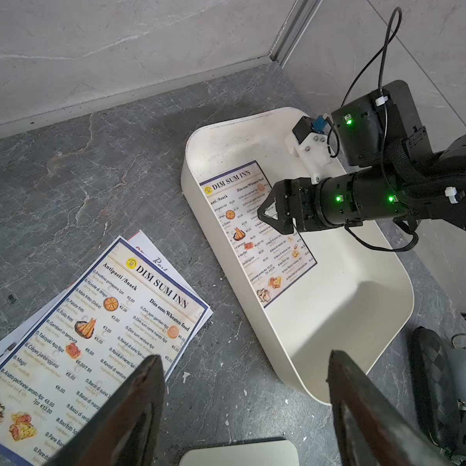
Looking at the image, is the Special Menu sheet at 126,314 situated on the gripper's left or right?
For alignment with the Special Menu sheet at 126,314, the direction of travel is left.
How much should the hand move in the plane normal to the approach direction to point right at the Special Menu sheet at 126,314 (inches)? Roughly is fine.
To line the gripper up with the Special Menu sheet at 126,314 in its own frame, it should move 6 inches to the left and 6 inches down.
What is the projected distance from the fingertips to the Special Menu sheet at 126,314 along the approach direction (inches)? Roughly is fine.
In the pointing direction, the distance still to close between the jaws and the Special Menu sheet at 126,314 is 7 inches.
